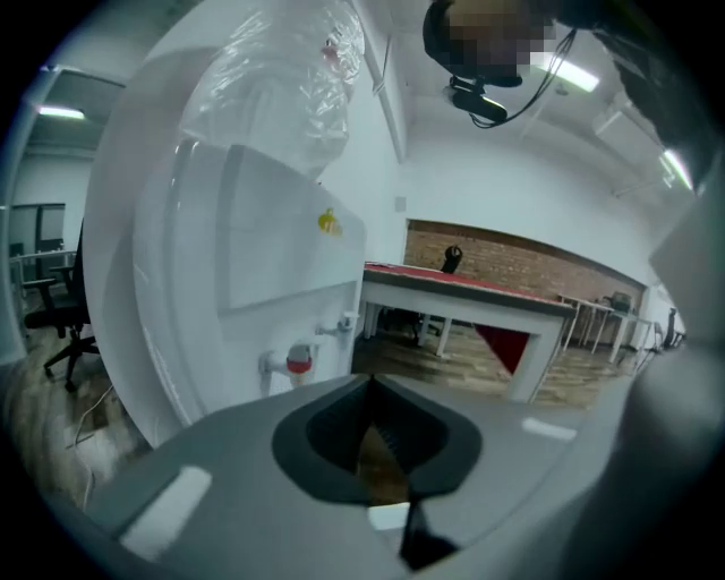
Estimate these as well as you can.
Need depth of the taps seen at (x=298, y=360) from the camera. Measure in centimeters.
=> around 15.1 cm
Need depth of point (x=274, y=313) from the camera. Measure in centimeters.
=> around 17.1 cm
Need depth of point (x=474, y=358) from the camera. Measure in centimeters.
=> around 132.8 cm
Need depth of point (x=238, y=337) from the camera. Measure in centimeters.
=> around 13.0 cm
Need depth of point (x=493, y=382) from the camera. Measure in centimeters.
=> around 101.6 cm
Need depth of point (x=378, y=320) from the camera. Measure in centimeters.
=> around 201.7 cm
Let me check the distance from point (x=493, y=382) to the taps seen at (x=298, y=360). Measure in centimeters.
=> around 147.9 cm
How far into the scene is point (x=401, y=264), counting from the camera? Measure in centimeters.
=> around 217.6 cm
